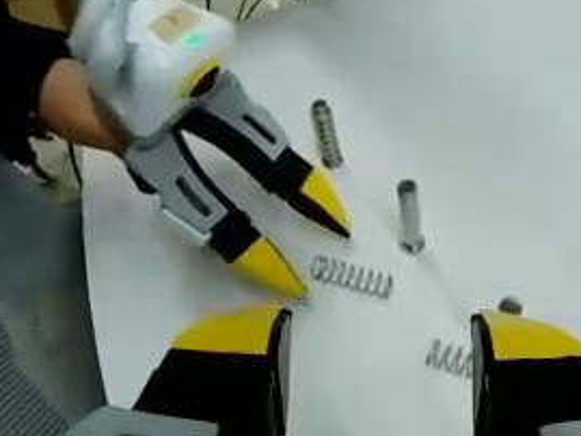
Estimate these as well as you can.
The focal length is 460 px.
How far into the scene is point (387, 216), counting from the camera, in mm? Maybe 318 mm.
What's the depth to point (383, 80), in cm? 42.3 cm from the camera.
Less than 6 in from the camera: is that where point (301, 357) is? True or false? False
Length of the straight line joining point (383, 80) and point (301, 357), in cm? The distance is about 28.0 cm.
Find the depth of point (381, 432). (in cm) Depth: 22.6 cm.
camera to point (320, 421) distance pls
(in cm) The camera is 23.8 cm from point (320, 421).
